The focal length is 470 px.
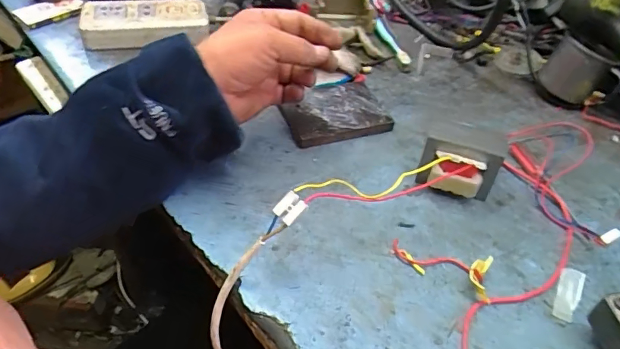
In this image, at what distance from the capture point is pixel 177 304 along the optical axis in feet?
3.948

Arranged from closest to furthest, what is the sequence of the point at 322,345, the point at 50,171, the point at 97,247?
the point at 322,345 → the point at 50,171 → the point at 97,247

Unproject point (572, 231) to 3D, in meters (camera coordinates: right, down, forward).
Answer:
(0.228, 0.050, 0.411)

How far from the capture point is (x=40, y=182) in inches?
13.93

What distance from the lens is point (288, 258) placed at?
374 mm

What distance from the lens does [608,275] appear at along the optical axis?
383 millimetres

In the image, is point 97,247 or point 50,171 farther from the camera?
point 97,247

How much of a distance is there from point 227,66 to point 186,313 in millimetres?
973

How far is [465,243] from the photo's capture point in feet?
1.303

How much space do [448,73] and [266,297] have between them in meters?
0.395

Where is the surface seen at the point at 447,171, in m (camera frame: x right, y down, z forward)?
(0.119, -0.003, 0.409)

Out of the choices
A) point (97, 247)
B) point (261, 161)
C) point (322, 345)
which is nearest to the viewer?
point (322, 345)

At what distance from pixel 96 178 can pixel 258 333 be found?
16.9 centimetres

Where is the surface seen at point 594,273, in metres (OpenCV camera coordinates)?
(0.229, 0.080, 0.382)

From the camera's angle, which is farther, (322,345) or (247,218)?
(247,218)

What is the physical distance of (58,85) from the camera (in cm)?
56.7

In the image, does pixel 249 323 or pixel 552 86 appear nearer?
pixel 249 323

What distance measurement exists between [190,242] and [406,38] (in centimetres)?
42.1

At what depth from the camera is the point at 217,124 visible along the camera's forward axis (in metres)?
0.366

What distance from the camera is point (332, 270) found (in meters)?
0.368

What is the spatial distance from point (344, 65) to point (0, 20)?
1.783 ft

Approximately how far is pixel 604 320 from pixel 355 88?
0.327 metres

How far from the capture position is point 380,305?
0.349 metres
